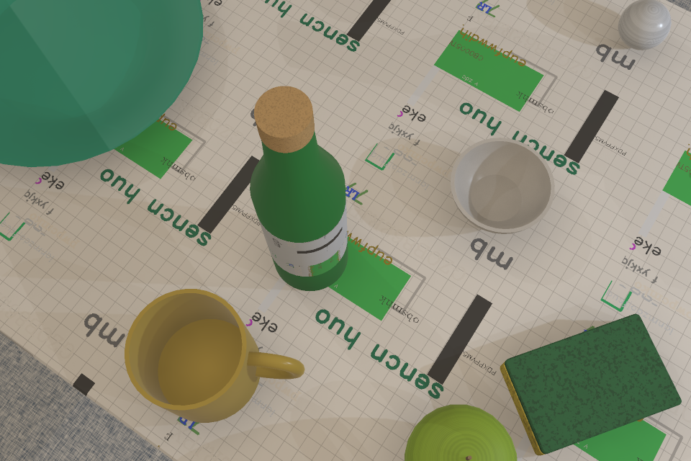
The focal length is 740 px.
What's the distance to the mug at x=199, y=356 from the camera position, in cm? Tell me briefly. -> Estimated at 56.0 cm.
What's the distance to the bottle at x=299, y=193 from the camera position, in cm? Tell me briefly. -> Estimated at 42.7 cm.
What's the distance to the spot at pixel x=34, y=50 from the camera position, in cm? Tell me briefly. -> Estimated at 65.8 cm.
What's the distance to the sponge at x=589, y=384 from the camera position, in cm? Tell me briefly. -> Estimated at 52.7 cm.
